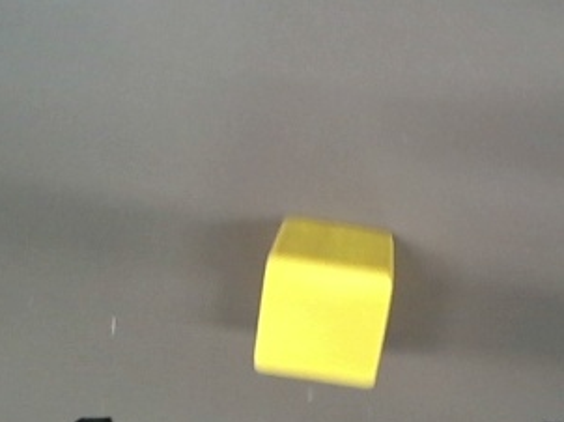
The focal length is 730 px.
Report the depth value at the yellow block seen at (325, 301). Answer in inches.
11.0

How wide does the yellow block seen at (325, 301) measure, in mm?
51

